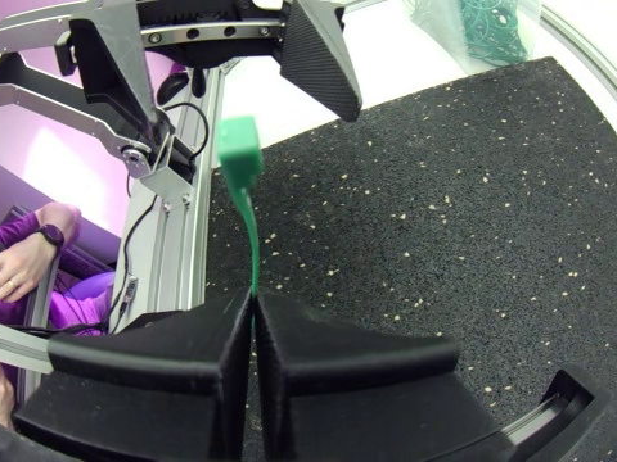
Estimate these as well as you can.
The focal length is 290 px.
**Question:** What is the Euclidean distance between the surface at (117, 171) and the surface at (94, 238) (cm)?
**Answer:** 39.5 centimetres.

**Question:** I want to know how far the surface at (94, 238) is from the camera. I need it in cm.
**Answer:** 124.7 centimetres.

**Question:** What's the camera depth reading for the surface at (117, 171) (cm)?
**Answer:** 132.7 centimetres.

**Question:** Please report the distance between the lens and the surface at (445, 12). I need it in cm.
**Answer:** 27.5 centimetres.

